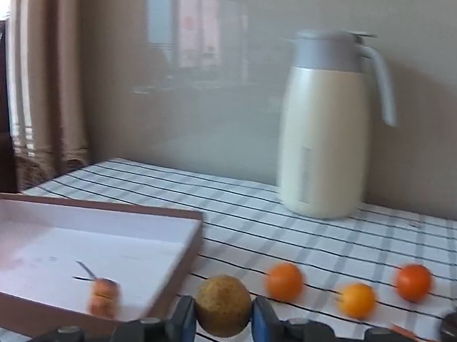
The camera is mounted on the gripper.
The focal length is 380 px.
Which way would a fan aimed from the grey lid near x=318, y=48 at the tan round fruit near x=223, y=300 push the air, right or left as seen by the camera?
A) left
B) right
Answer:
A) left
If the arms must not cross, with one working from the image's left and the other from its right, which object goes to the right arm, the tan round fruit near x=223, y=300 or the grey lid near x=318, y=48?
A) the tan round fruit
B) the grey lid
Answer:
B) the grey lid
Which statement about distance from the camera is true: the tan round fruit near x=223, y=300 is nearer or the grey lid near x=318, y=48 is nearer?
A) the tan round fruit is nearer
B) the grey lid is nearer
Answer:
A) the tan round fruit is nearer
